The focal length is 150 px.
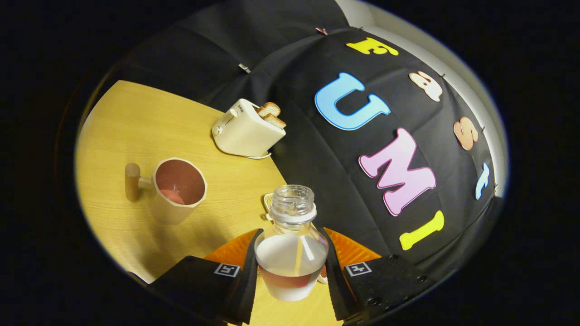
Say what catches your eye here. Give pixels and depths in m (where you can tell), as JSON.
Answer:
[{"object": "wooden table", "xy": [135, 127]}, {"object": "toaster", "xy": [247, 131], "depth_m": 0.388}, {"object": "cup", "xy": [177, 189], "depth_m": 0.195}, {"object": "bottle", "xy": [292, 244], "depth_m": 0.093}]

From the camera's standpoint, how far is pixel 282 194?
0.101 metres

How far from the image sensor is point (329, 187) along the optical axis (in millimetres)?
625

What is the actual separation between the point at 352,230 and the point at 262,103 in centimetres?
92.0

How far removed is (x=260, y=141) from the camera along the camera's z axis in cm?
46.8

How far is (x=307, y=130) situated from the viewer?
66.2 cm

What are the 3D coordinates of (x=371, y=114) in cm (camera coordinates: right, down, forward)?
(35.0, -28.2, 56.2)

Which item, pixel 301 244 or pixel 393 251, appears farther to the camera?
pixel 393 251

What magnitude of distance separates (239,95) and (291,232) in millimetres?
1058

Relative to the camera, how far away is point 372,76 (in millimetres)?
548

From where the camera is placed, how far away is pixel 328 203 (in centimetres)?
62.5

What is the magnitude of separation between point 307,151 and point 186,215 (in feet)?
1.844

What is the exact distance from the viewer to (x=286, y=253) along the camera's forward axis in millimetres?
89

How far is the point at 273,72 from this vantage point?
770mm

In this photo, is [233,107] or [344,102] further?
[344,102]

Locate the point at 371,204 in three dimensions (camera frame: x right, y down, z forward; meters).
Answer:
(0.338, 0.177, 0.564)

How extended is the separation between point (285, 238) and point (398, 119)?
71.7cm

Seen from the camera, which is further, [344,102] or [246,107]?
[344,102]
